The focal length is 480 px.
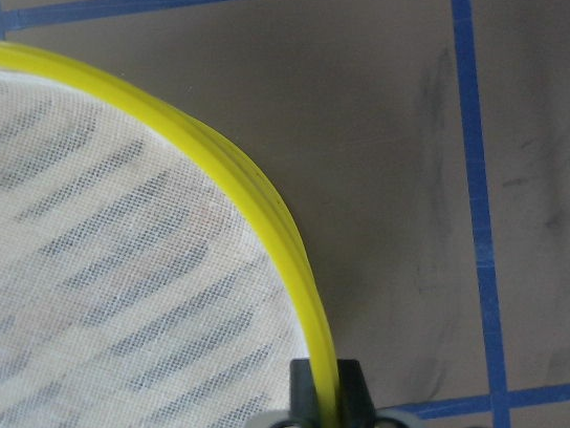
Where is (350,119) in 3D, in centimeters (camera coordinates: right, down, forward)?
(3.4, -5.0, 25.2)

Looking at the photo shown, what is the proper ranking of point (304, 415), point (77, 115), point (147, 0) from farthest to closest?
point (147, 0) > point (77, 115) > point (304, 415)

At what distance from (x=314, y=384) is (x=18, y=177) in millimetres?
121

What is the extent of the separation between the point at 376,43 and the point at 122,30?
0.131 m

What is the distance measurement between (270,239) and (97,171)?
7.1cm

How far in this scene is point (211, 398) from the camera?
0.173 metres

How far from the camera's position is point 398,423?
0.115m

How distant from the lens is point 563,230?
256 mm

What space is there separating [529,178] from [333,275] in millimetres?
115

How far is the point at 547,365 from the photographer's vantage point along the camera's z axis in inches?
10.39

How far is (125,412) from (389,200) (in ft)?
0.522

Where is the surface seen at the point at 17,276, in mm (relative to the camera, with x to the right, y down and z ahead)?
(-95, 22, 173)

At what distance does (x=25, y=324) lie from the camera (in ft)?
0.574

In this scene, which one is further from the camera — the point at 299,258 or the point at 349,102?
the point at 349,102

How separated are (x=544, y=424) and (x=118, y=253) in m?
0.247

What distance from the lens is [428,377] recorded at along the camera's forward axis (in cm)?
26.6

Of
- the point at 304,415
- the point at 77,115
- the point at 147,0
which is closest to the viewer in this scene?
the point at 304,415

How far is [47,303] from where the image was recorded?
17.4cm

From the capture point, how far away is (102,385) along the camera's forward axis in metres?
0.176

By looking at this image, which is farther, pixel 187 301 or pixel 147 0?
pixel 147 0

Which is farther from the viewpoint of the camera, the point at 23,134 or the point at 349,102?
the point at 349,102

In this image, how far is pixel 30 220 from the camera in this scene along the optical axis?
171 millimetres

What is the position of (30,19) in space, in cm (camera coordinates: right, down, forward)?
(-13.1, -10.0, 24.9)
